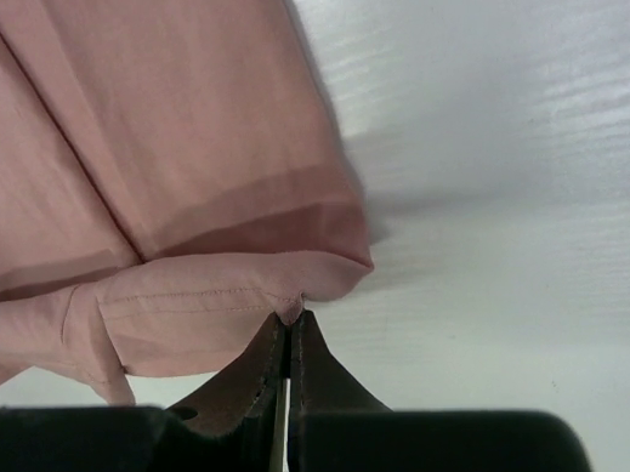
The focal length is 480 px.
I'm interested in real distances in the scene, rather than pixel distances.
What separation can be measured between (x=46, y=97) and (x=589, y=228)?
0.20m

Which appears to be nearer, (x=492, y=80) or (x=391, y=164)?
(x=492, y=80)

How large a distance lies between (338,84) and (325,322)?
0.10 m

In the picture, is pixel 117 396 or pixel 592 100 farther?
pixel 117 396

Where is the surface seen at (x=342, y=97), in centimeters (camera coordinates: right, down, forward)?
(0.9, -4.5, 15.8)

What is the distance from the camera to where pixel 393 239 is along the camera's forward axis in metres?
0.18

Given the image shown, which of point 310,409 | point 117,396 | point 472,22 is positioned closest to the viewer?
point 310,409

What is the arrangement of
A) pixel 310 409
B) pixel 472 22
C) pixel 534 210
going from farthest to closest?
pixel 534 210 > pixel 472 22 > pixel 310 409

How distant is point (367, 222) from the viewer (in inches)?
6.93

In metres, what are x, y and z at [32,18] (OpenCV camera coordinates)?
(-0.098, -0.075, 0.168)

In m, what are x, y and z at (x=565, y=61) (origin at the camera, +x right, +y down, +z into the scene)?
(0.070, -0.049, 0.137)

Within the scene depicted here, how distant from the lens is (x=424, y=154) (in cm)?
16.1

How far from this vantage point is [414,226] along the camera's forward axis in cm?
17.5

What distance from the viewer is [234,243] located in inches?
7.53

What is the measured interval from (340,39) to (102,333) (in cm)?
16.3

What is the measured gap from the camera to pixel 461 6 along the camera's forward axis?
5.41 inches

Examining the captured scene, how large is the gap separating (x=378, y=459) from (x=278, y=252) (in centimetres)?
15.5

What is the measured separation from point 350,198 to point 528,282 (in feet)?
0.23

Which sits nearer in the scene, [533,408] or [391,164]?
[391,164]

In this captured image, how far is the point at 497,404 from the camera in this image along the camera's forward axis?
0.21 m

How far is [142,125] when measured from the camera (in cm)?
17.7

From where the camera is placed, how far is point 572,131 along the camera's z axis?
14.6cm

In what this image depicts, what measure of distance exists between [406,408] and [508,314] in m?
0.07
